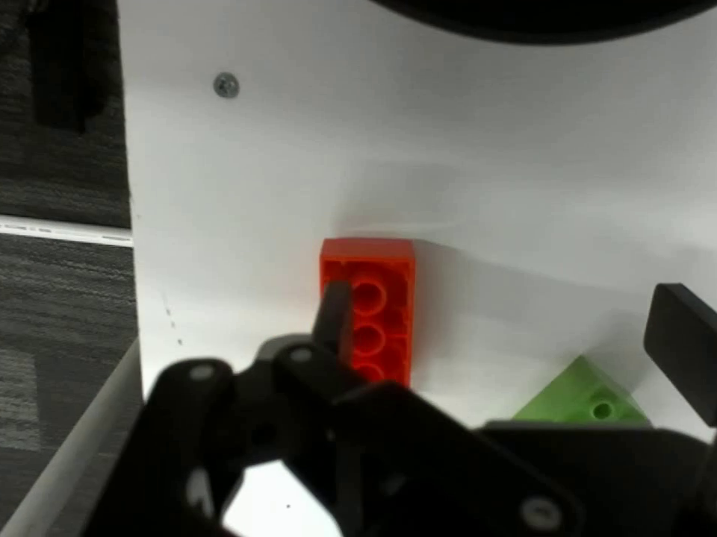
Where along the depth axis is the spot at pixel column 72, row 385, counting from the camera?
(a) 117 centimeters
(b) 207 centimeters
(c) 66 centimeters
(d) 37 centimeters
(a)
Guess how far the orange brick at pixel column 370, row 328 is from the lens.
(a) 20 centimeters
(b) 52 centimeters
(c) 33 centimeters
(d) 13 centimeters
(a)
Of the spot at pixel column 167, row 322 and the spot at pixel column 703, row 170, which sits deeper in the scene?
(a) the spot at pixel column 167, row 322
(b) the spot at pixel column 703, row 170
(a)
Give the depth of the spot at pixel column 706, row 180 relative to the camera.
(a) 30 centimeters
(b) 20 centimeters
(b)
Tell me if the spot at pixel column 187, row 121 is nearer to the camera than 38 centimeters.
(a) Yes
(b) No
(a)
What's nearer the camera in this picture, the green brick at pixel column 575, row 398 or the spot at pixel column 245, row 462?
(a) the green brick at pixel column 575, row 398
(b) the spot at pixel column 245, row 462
(b)
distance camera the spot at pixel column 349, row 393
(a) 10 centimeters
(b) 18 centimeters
(a)
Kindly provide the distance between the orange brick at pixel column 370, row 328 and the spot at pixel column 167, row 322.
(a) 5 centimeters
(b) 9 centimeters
(b)
